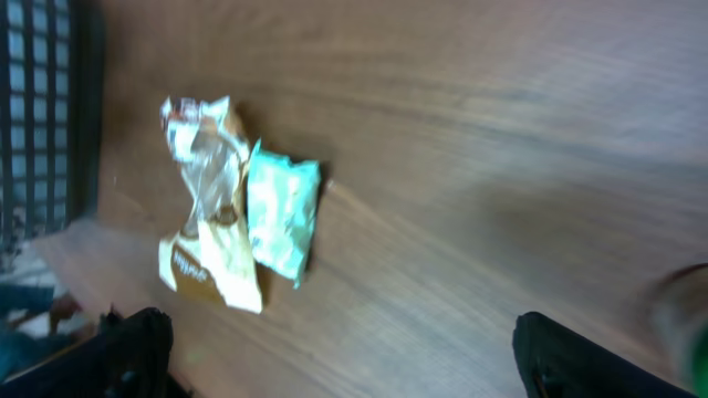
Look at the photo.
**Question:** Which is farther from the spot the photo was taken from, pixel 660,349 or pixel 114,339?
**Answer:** pixel 660,349

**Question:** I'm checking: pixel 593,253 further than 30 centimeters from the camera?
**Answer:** Nope

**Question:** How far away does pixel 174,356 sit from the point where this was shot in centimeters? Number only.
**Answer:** 49.3

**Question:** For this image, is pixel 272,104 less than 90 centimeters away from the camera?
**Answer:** Yep

